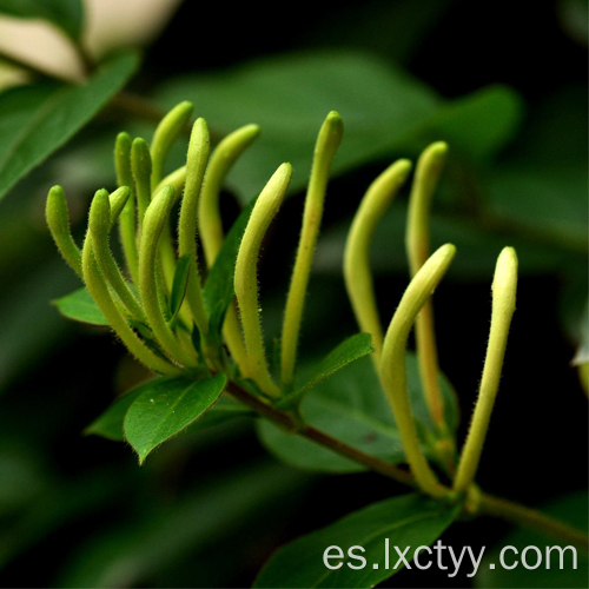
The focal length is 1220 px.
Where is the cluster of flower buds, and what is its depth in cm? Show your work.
Location: (184, 308)
Endpoints: (50, 191), (498, 364)
Size in pixels = sqrt((498 - 50)**2 + (364 - 191)**2) = 480 px
True size ~ 4.9 cm
Distance from the camera = focal length * true size / size in pixels = 1220 * 4.9 / 480 = 12.5 cm
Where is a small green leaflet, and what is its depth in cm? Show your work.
Location: (353, 419)
Endpoints: (266, 448), (450, 389)
Size in pixels = sqrt((450 - 266)**2 + (448 - 389)**2) = 193 px
True size ~ 2.4 cm
Distance from the camera = focal length * true size / size in pixels = 1220 * 2.4 / 193 = 15.2 cm
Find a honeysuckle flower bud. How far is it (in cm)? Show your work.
Location: (415, 262)
Endpoints: (424, 151), (445, 436)
Size in pixels = sqrt((445 - 424)**2 + (436 - 151)**2) = 286 px
True size ~ 3.3 cm
Distance from the camera = focal length * true size / size in pixels = 1220 * 3.3 / 286 = 14.1 cm
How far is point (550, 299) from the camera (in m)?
0.211
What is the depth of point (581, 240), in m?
0.194
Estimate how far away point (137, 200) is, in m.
0.122
